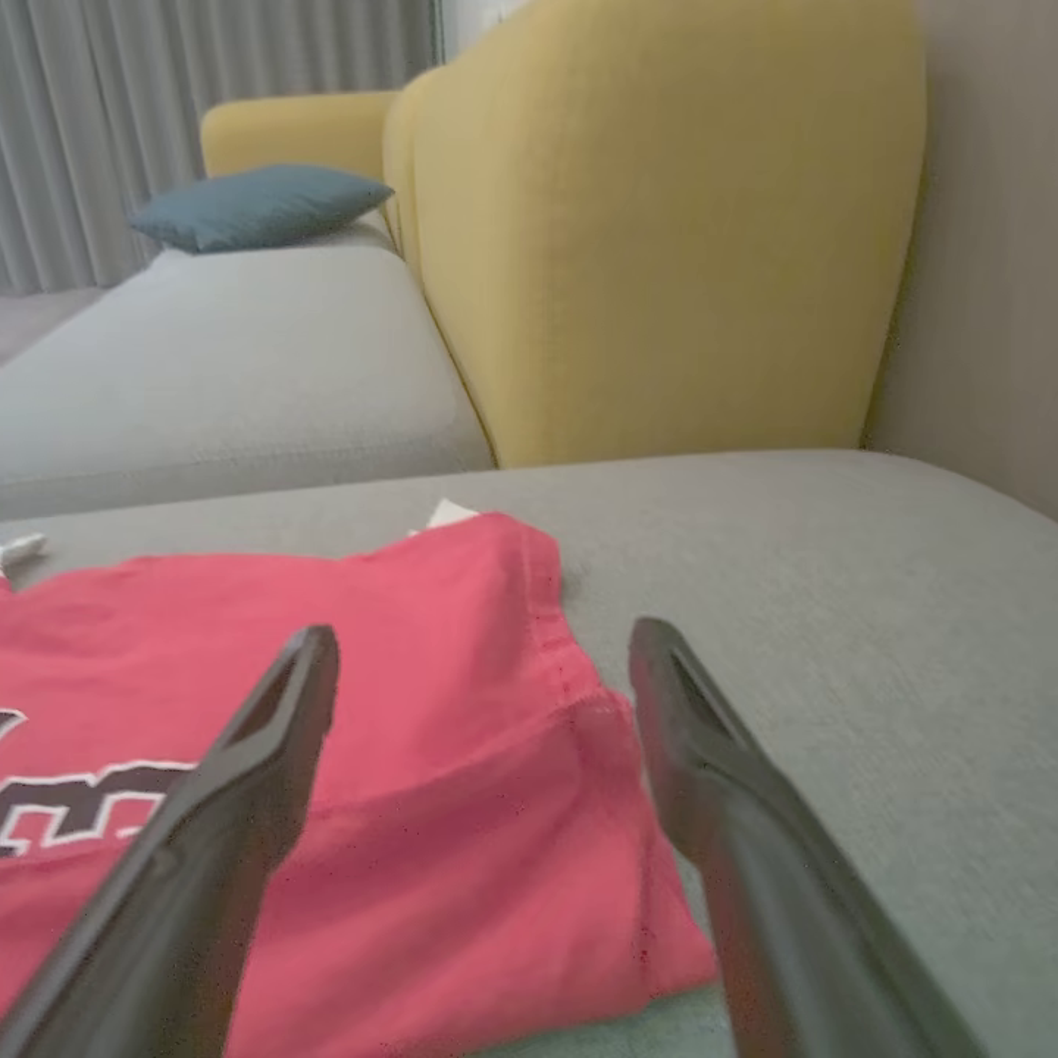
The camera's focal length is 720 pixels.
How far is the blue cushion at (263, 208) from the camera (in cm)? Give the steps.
Real span ~ 55.3 cm
Opposite edges: (144, 234), (378, 183)
Span in pixels = sqrt((378 - 144)**2 + (234 - 183)**2) = 239 px
Depth = focal length * real span / span in pixels = 720 * 55.3 / 239 = 166.6 cm
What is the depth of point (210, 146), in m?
2.52
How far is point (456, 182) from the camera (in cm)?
82.5
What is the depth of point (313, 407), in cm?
65.1
